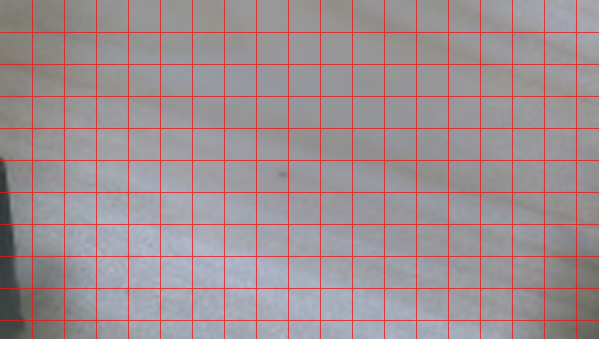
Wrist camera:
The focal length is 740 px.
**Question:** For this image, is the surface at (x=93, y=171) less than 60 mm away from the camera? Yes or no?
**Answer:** No

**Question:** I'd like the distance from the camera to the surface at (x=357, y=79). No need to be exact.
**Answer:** Roughly 115 mm

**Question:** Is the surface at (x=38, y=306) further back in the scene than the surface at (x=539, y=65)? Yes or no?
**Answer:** No

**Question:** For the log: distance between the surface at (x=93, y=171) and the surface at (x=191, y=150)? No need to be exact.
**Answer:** Roughly 15 mm

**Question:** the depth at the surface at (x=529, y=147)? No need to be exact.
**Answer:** Roughly 111 mm

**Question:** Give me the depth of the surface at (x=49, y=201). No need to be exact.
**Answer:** Roughly 103 mm

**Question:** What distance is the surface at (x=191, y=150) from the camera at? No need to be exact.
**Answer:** Roughly 108 mm

